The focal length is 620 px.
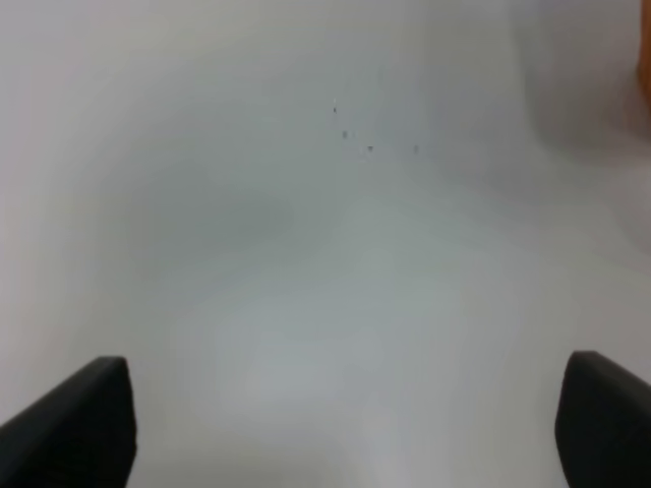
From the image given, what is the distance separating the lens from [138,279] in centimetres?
37.6

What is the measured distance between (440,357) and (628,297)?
10.7 cm

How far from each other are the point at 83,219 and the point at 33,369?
0.099 m

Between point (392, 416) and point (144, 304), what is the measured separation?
158 millimetres

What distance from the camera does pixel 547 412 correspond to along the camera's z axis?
315 mm

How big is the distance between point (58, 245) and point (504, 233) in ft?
0.902

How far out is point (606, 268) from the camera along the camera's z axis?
13.55 inches

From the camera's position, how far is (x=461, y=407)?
1.047ft

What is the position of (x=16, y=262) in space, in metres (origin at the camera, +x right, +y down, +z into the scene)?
(-0.195, 0.014, 0.395)

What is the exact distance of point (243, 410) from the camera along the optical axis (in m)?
0.331

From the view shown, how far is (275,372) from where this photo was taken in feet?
1.104

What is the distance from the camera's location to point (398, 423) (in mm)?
319

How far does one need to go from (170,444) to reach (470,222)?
208 mm

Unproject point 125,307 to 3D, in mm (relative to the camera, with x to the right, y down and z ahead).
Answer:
(-118, 40, 368)

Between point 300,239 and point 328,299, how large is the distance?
0.043 m

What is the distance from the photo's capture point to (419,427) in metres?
0.317

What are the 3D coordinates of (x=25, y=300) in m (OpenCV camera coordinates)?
(-0.182, 0.037, 0.380)

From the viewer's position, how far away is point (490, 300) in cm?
34.2
